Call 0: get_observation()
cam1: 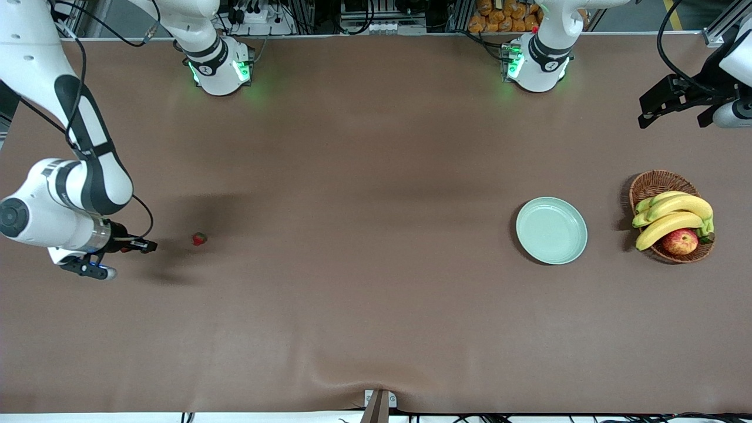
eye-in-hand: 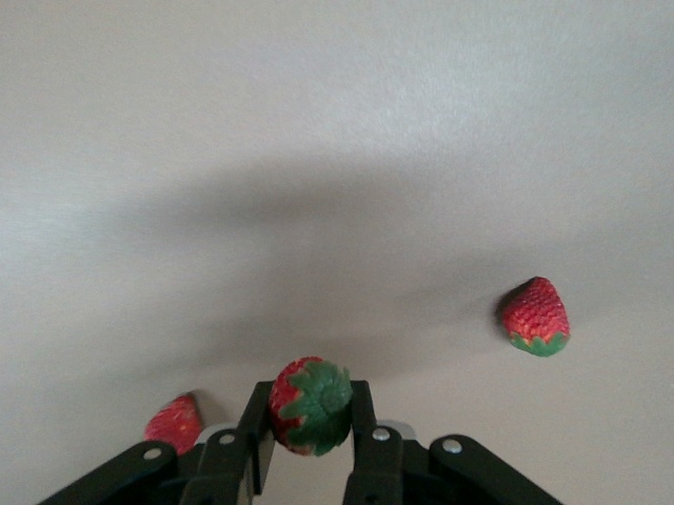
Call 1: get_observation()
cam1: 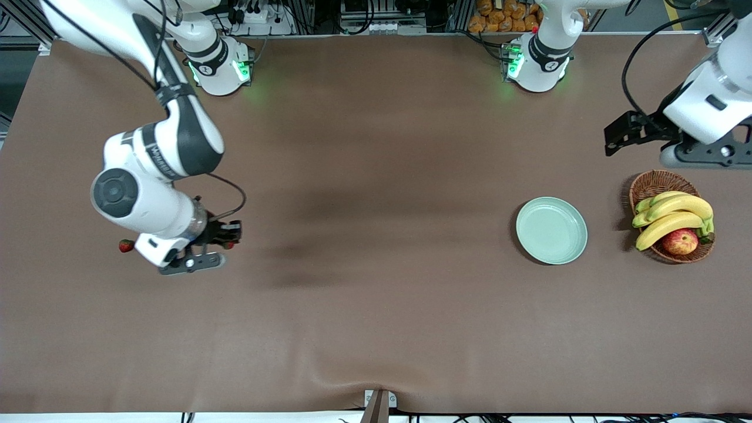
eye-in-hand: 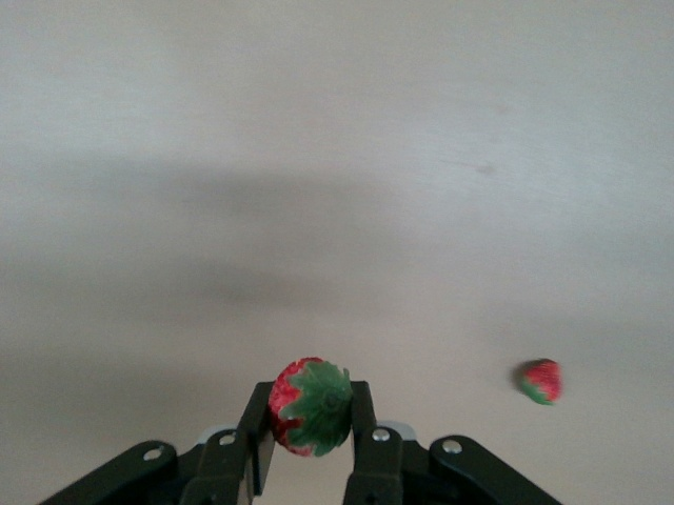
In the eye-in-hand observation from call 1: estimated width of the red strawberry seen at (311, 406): 0.029 m
